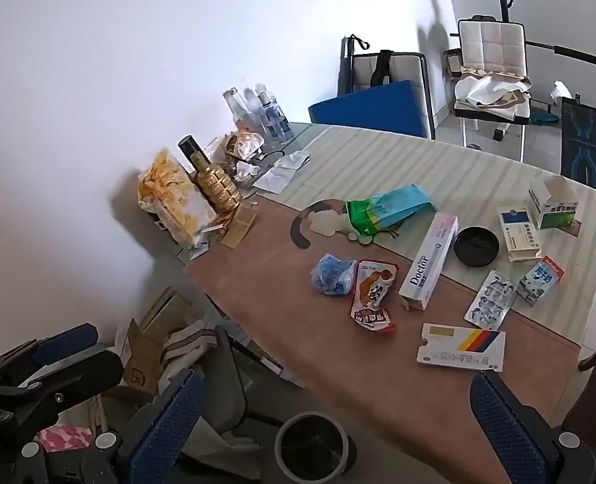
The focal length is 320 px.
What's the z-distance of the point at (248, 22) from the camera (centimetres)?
Maybe 98 cm.

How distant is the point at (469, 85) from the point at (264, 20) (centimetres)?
Just about 112 cm.

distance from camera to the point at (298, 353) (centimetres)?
58 cm or so.

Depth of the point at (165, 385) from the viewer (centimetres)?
The depth is 83 cm.

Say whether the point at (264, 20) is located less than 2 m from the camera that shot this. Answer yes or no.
Yes.

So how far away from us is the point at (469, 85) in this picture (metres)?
It's 1.40 m away.

